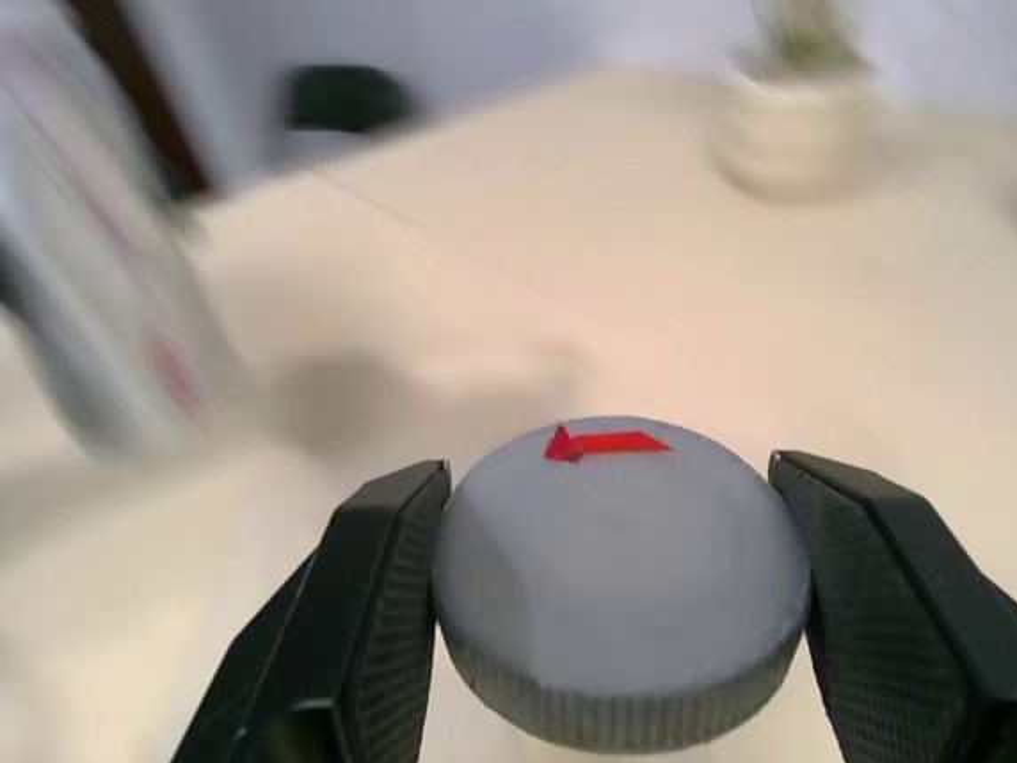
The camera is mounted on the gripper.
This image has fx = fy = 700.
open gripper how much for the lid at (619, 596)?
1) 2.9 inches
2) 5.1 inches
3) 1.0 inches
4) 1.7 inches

4) 1.7 inches

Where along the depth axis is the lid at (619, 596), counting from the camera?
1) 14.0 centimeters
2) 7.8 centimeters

2) 7.8 centimeters

